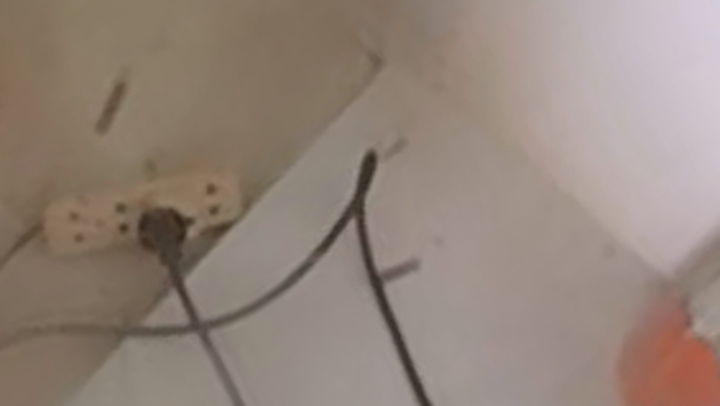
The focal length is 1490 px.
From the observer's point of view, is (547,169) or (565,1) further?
(547,169)

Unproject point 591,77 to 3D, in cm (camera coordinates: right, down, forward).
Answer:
(16.5, -8.9, 108.7)

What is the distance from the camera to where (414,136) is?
1179 mm

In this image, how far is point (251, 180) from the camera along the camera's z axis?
1173mm

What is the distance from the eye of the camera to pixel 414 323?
1121 mm

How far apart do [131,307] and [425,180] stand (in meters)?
0.25

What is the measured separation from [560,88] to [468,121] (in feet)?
0.32

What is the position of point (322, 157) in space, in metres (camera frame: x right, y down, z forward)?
(-0.029, -0.035, 1.151)

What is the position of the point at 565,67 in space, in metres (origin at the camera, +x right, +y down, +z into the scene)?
(0.149, -0.098, 1.101)

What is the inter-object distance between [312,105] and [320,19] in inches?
2.83

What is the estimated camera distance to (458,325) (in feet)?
3.70

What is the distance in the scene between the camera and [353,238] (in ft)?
3.70

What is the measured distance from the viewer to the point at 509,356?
112.7 cm

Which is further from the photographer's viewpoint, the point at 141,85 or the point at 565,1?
the point at 141,85

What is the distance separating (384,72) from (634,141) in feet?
0.70

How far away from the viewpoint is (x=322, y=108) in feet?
3.89

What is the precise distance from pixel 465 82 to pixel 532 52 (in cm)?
7.9

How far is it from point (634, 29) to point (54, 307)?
0.47 meters

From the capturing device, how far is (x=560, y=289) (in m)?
1.16

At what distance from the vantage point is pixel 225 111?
1.19 meters
